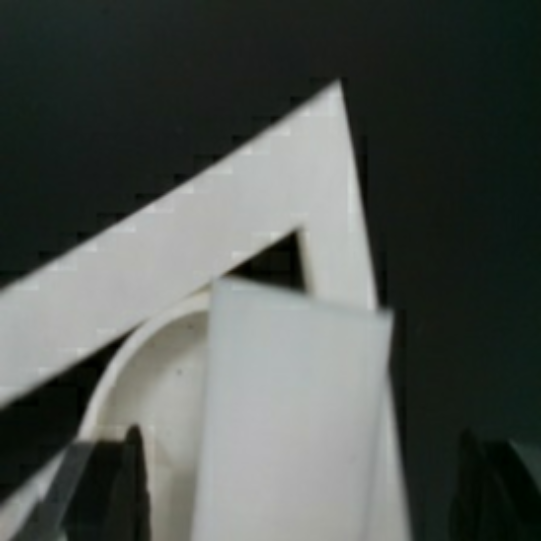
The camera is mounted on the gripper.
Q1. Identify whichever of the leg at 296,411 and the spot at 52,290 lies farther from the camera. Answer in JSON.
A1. {"answer": "spot at 52,290"}

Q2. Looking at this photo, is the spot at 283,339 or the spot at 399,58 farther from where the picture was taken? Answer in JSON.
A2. {"answer": "spot at 399,58"}

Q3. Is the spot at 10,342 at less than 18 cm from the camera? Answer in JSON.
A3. {"answer": true}

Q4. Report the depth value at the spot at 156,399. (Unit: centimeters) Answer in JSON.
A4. {"answer_cm": 15.6}

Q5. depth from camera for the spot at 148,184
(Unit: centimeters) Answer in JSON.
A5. {"answer_cm": 15.2}

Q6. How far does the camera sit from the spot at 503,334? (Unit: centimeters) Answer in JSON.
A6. {"answer_cm": 17.0}

